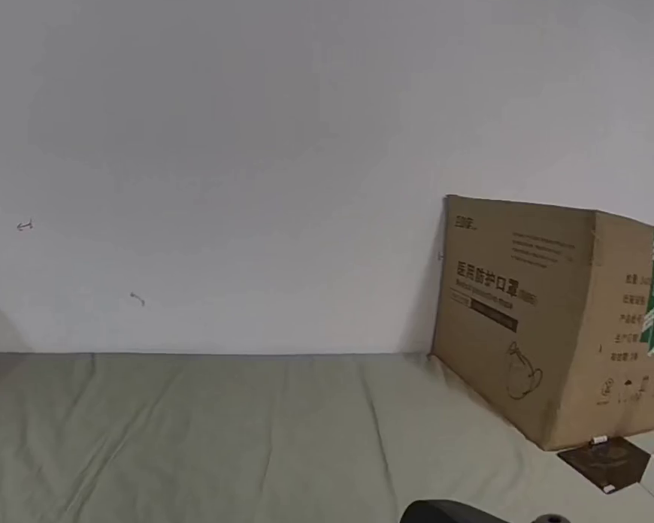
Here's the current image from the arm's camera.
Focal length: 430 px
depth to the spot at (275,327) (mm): 1246
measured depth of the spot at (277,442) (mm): 764
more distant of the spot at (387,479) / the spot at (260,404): spot at (260,404)
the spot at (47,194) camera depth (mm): 1011
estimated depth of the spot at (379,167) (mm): 1268
